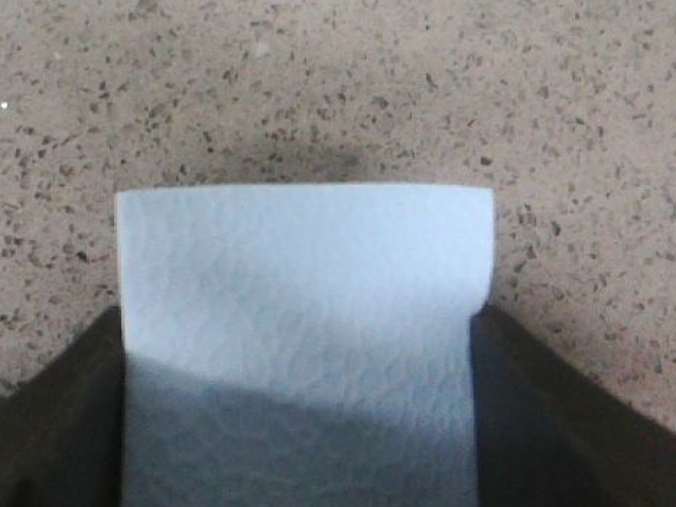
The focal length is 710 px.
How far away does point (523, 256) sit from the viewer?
0.181 m

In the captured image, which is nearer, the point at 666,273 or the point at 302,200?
the point at 302,200

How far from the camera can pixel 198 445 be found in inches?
3.92

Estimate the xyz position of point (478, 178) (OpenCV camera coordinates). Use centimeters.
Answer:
(3.6, -1.9, 18.1)

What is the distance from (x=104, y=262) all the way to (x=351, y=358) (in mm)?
78

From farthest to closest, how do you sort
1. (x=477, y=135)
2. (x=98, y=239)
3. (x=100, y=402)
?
1. (x=477, y=135)
2. (x=98, y=239)
3. (x=100, y=402)

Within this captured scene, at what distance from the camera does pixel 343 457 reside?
10.3 centimetres

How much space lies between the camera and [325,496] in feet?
0.335

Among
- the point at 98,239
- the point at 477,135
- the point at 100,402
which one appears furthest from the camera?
the point at 477,135

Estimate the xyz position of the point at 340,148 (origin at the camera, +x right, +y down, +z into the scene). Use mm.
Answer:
(1, -26, 174)

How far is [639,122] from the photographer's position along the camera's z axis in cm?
19.2

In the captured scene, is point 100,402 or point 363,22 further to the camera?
point 363,22

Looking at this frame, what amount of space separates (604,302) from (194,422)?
0.121 meters

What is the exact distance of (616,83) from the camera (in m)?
0.192

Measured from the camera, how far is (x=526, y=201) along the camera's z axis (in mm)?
183

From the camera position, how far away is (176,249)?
0.339 feet

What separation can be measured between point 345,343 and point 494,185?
0.090 meters

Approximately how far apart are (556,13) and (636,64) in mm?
26

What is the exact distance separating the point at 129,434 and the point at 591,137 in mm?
142

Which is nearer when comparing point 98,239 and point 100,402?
point 100,402

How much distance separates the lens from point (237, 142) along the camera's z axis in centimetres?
16.8

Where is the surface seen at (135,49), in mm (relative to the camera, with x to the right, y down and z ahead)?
(-49, -49, 166)
